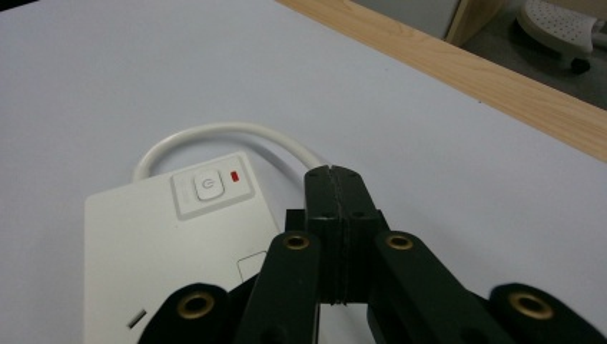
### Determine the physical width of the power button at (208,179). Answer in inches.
The power button at (208,179): about 0.5in.

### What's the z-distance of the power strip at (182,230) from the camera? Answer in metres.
Maybe 0.144m.

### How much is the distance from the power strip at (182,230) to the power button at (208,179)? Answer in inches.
They're about 1.1in apart.

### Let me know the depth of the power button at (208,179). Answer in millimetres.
158mm from the camera.

